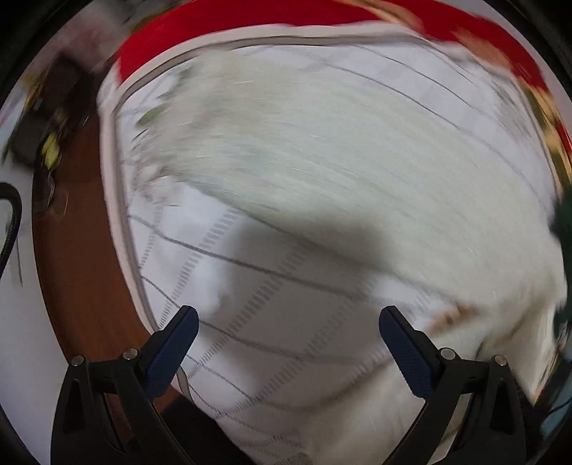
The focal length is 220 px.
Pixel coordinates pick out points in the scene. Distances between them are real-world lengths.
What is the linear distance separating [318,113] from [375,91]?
59 millimetres

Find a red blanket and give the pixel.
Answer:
(208,18)

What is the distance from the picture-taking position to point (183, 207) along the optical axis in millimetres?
144

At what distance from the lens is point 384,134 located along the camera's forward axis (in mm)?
136

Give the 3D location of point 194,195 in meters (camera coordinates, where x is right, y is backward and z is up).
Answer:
(-0.062, -0.143, 0.035)

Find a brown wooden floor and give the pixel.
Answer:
(79,228)

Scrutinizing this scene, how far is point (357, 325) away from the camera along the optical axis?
13.9cm

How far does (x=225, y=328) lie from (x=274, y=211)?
8.7cm

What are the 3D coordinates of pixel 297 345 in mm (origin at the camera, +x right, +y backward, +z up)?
(10, -141, -70)

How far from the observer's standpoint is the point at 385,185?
0.14m

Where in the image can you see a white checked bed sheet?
[228, 286]

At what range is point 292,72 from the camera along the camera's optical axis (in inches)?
5.36

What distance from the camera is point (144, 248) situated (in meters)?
0.15

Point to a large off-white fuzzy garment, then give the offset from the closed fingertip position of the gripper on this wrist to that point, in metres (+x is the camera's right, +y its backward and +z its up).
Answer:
(340, 150), offset (0.039, -0.006, 0.099)

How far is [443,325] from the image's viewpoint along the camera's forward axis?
0.14 meters

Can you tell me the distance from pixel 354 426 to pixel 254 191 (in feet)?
0.70

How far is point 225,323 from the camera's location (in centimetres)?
14.3
